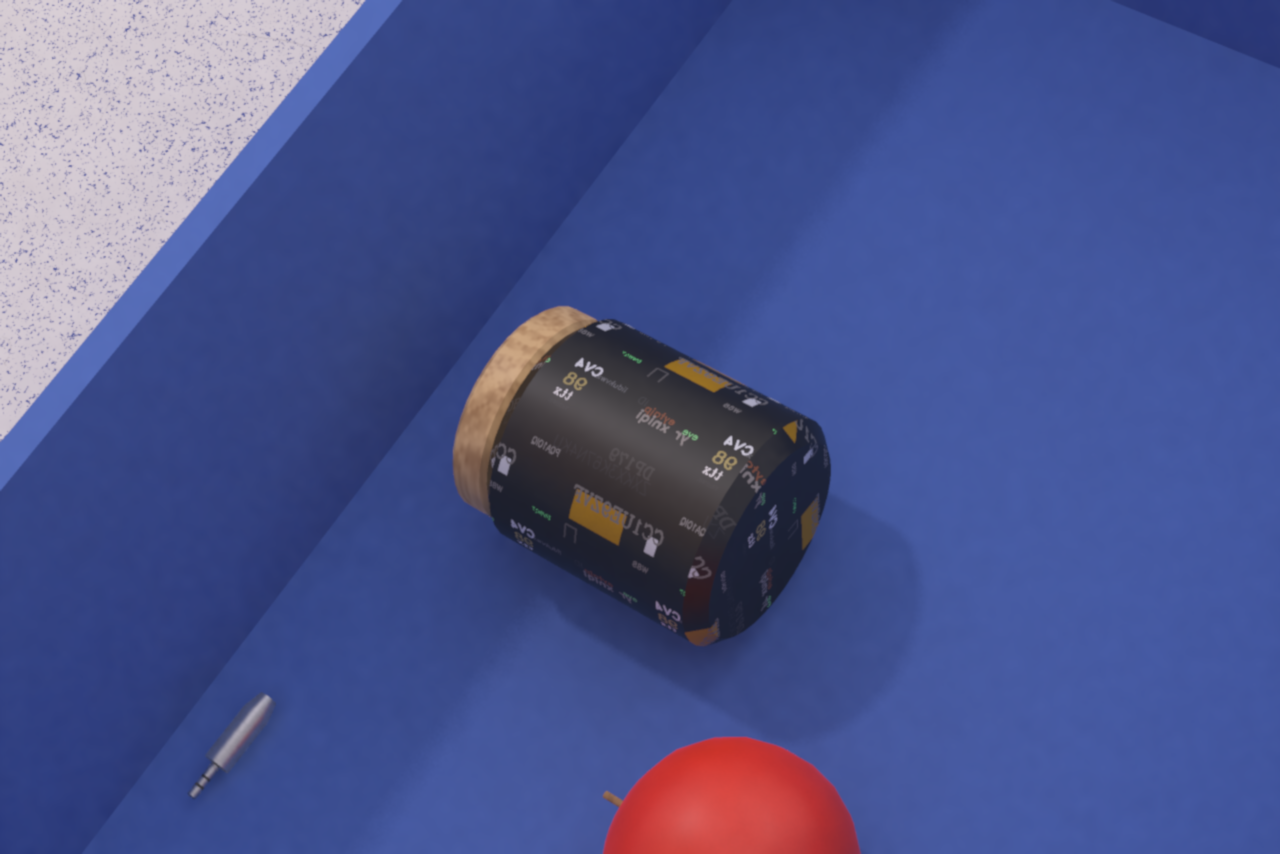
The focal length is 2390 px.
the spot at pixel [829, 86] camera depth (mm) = 916
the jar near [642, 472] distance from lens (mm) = 758
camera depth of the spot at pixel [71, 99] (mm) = 988
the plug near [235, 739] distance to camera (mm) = 821
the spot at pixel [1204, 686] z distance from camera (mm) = 776
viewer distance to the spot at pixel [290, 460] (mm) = 822
